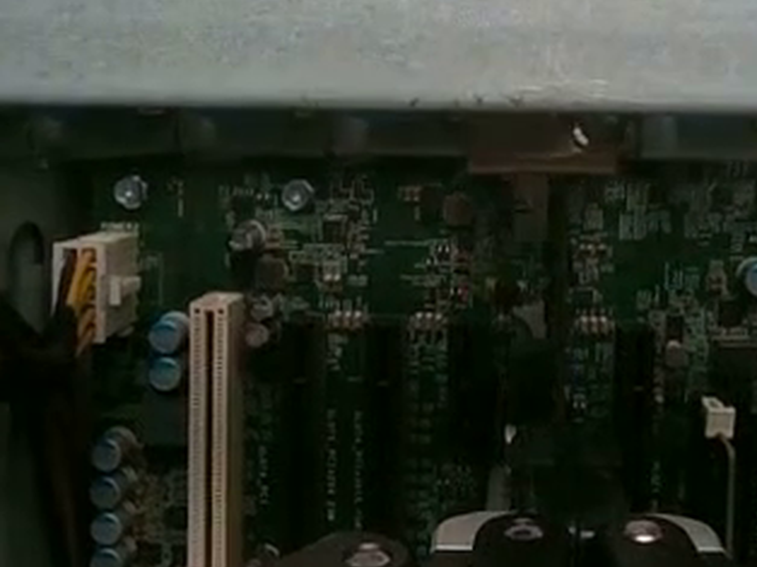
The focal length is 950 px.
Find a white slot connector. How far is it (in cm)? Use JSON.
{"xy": [95, 273], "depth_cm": 21.4}
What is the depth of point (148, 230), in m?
0.24
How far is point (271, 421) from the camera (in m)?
0.24
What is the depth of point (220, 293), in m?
0.24
